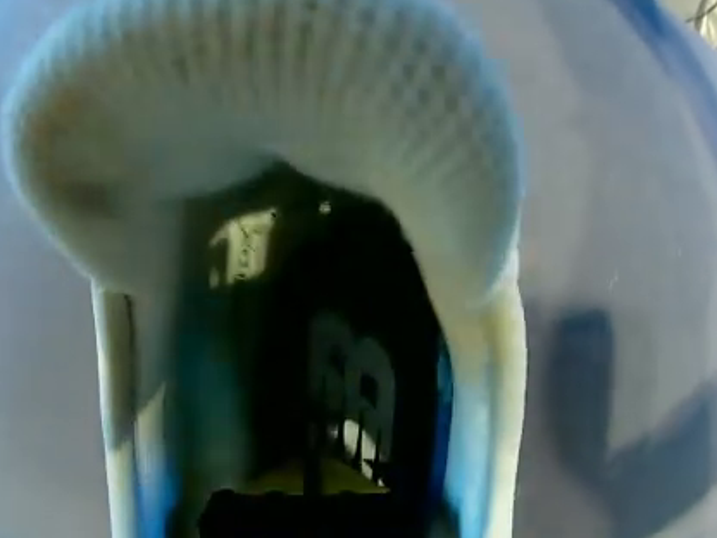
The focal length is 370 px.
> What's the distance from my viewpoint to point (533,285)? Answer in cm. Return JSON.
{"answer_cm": 14.1}
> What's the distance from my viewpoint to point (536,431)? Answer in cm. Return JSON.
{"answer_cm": 13.6}
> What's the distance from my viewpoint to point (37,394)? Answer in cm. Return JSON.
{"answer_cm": 11.8}
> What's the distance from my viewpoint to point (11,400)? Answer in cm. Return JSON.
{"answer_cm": 11.6}
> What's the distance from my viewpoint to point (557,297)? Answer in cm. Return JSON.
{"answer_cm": 14.1}
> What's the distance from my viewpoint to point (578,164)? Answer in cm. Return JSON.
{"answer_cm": 14.9}
